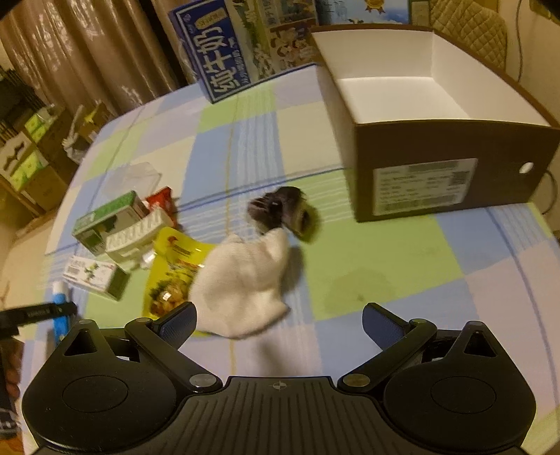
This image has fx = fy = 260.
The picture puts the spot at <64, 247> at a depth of 36 cm.
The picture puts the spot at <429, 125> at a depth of 15 cm.
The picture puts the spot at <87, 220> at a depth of 29 cm.
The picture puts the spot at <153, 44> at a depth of 101 cm.
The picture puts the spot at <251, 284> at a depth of 21 cm.
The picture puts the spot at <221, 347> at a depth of 22 cm.
